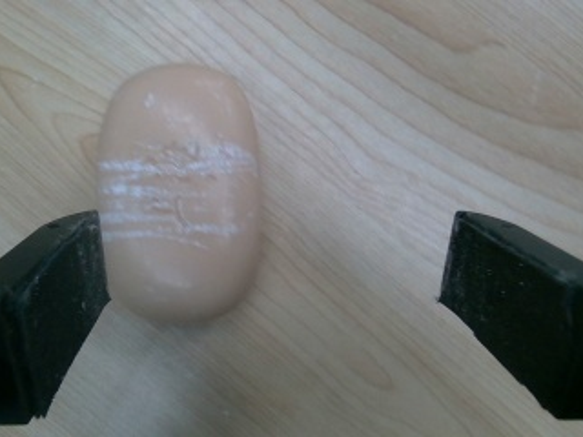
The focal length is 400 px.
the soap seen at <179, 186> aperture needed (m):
0.054
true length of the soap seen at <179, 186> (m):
0.088
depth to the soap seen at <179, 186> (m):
0.129
